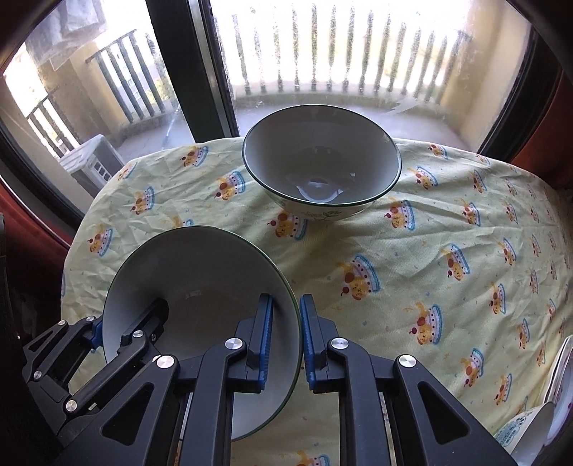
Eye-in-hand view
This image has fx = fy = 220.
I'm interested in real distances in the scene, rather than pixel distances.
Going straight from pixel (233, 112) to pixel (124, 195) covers 12.2in.
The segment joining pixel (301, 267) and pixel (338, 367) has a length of 4.7in.
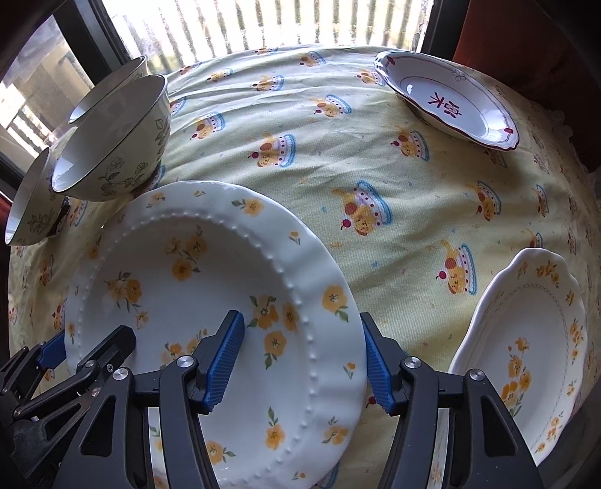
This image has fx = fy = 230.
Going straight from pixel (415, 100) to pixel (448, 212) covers 3.8in.
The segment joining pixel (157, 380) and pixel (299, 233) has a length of 3.5in.
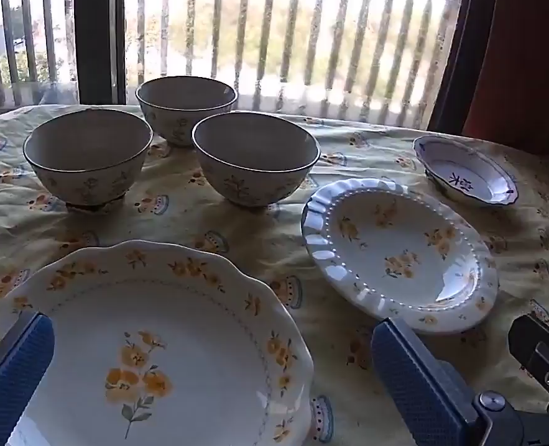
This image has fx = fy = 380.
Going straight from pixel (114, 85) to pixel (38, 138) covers 15.6in.
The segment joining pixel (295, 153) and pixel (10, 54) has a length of 91.7in.
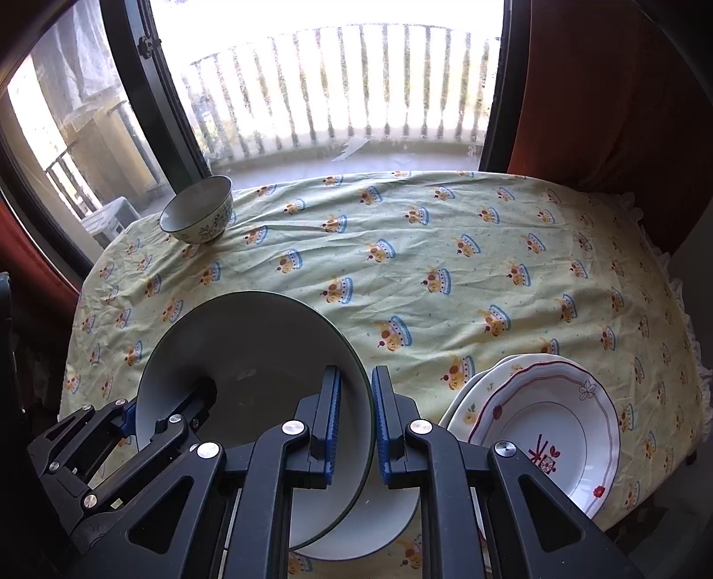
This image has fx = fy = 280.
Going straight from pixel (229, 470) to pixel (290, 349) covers 3.1in.
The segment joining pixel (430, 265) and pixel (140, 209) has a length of 102.3in.
